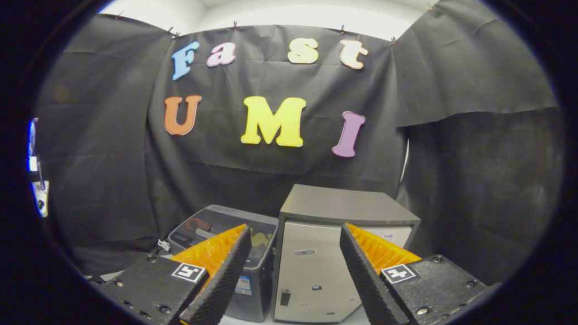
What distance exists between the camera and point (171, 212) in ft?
3.926

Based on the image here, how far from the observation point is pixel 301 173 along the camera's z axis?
1.012 meters

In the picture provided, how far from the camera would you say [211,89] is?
1018 mm

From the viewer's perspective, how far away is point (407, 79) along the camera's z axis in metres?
0.702

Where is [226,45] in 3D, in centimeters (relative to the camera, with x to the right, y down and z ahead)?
(-47.0, -95.5, 96.2)

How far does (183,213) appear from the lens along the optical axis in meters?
1.170

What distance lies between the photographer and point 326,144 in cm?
96.9

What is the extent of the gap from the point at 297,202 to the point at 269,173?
1.748 feet

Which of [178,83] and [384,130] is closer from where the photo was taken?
[384,130]

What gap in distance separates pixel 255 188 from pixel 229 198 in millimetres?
210

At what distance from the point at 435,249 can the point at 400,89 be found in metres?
0.972

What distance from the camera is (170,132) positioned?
1.083 metres

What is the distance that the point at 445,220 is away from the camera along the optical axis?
0.484 metres

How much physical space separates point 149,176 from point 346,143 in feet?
4.697

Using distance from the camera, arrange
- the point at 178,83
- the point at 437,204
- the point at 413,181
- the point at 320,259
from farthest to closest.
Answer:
1. the point at 178,83
2. the point at 413,181
3. the point at 437,204
4. the point at 320,259

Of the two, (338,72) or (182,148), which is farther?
(182,148)

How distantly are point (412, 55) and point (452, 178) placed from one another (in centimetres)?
72.8

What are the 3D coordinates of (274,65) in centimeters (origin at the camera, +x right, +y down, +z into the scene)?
(-9.4, -67.1, 94.7)

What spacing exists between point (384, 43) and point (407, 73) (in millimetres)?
397

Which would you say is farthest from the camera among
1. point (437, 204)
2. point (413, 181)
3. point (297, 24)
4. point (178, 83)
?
point (178, 83)

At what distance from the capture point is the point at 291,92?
3.143 ft

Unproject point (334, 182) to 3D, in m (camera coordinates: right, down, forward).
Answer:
(0.258, 0.130, 0.994)

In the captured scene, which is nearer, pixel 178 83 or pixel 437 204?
pixel 437 204
